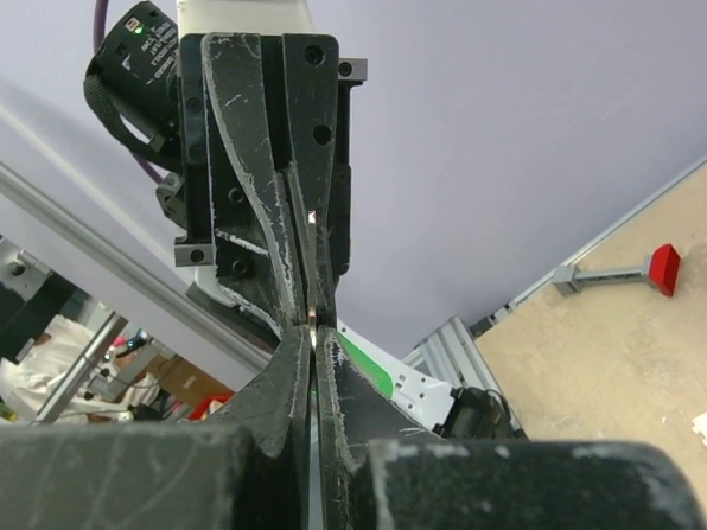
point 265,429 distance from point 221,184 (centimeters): 14.8
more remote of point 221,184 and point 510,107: point 510,107
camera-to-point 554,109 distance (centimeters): 77.4
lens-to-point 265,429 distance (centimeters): 7.5
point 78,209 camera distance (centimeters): 85.0
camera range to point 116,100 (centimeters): 27.3
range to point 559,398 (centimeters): 69.5
